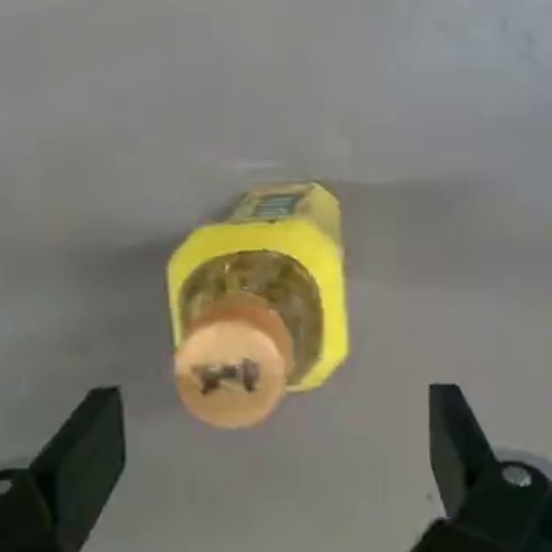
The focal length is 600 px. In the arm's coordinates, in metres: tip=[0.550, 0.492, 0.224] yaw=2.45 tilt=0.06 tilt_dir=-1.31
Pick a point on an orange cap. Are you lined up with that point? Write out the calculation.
Orange cap: pixel (235, 358)
Going straight down, the gripper lands at: (280, 396)
Offset right in the image ≈ -0.011 m
Offset up in the image ≈ 0.012 m
Image right, in the arm's axes = (cos(yaw), sin(yaw)) = (cos(2.45), sin(2.45)) = (-0.770, 0.638)
Image up, in the arm's axes = (-sin(yaw), cos(yaw)) = (-0.638, -0.770)
Move = offset right · image right + offset up · image up = -0.011 · (-0.770, 0.638) + 0.012 · (-0.638, -0.770) = (0.001, -0.016) m
New position = tip + move = (0.550, 0.492) + (0.001, -0.016) = (0.551, 0.476) m
Distance to move = √(0.001² + (-0.016)²) = 0.016 m
Lined up (within 0.02 m)? 0.016 < 0.02, so yes
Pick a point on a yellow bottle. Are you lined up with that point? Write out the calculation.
Yellow bottle: pixel (255, 278)
Going straight down, the gripper lands at: (280, 396)
Offset right in the image ≈ -0.010 m
Offset up in the image ≈ 0.024 m
Image right, in the arm's axes = (cos(yaw), sin(yaw)) = (cos(2.45), sin(2.45)) = (-0.770, 0.638)
Image up, in the arm's axes = (-sin(yaw), cos(yaw)) = (-0.638, -0.770)
Move = offset right · image right + offset up · image up = -0.010 · (-0.770, 0.638) + 0.024 · (-0.638, -0.770) = (-0.008, -0.025) m
New position = tip + move = (0.550, 0.492) + (-0.008, -0.025) = (0.542, 0.467) m
Distance to move = √((-0.008)² + (-0.025)²) = 0.026 m
Lined up (within 0.02 m)? 0.026 ≥ 0.02, so no
